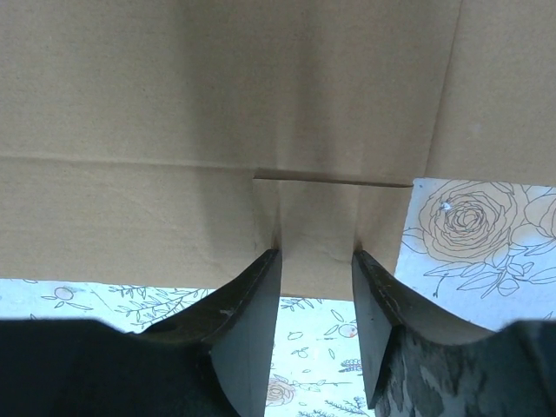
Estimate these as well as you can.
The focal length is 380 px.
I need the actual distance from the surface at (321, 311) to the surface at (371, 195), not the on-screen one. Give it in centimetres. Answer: 6.5 cm
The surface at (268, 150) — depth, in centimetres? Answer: 13.0 cm
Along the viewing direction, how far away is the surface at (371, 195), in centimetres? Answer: 13.4 cm
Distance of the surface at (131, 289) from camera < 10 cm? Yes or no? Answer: no
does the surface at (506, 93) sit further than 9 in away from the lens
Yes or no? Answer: no
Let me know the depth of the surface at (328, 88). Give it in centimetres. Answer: 11.7 cm
